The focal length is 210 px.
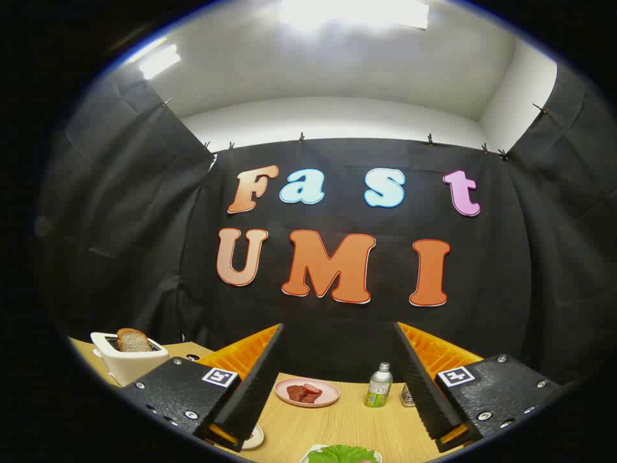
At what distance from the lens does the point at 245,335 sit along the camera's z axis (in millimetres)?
849

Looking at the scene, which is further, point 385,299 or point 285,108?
point 285,108

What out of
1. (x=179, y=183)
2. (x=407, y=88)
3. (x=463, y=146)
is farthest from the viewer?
(x=407, y=88)

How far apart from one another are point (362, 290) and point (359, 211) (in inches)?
15.48

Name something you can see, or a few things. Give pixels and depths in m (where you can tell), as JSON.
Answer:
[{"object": "pink plate", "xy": [307, 392], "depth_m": 0.465}, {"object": "white tray", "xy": [309, 456]}, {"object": "wooden table", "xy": [343, 424]}, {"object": "browned toast slice", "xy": [133, 340]}, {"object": "small bottle", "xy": [378, 386], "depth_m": 0.371}]

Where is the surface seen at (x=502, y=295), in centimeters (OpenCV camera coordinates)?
(79.2, 30.5, 55.8)

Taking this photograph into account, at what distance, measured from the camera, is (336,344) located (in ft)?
2.34

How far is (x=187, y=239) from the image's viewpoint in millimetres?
1175

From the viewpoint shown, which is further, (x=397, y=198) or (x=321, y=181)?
(x=321, y=181)

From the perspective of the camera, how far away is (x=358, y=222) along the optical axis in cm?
89.4

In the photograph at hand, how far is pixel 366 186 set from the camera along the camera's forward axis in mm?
962

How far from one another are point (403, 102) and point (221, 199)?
201.3 centimetres

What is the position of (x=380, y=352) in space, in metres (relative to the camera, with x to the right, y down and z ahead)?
(0.254, 0.533, 0.646)

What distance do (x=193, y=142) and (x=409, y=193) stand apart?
148.8 cm

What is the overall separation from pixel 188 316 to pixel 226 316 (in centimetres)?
30.9

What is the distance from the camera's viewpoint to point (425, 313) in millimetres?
657

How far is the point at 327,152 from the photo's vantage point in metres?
1.14

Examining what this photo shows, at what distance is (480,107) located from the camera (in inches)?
49.88
